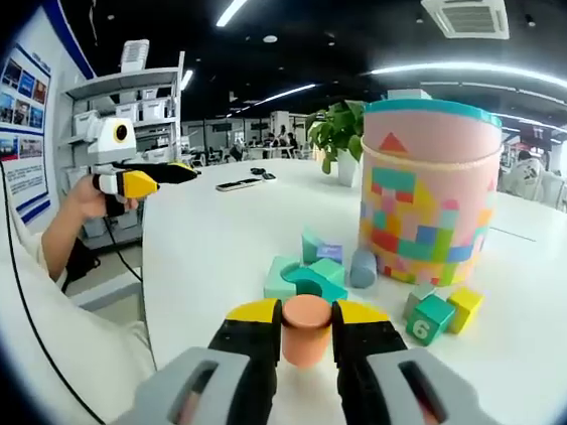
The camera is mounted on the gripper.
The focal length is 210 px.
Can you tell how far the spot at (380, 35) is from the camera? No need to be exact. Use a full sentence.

The picture puts the spot at (380, 35) at a depth of 203 centimetres.

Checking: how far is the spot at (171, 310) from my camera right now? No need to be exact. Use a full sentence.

The depth of the spot at (171, 310) is 18 centimetres.

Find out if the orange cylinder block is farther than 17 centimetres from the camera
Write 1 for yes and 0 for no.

0

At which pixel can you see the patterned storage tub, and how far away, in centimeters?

(429, 205), 17 centimetres

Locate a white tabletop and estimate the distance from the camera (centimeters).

(211, 242), 34 centimetres

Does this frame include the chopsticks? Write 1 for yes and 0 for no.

0

